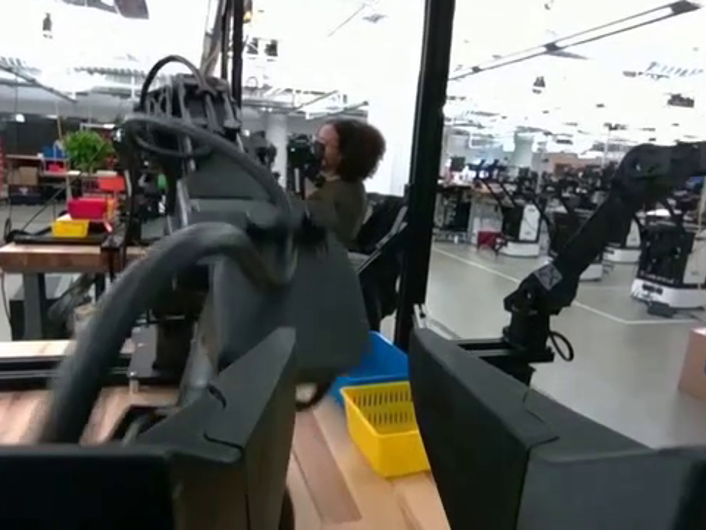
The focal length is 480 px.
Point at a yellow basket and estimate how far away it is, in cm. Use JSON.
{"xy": [380, 410], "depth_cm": 55.4}
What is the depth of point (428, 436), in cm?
9.1
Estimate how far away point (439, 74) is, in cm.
68.5
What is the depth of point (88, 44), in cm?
451.7
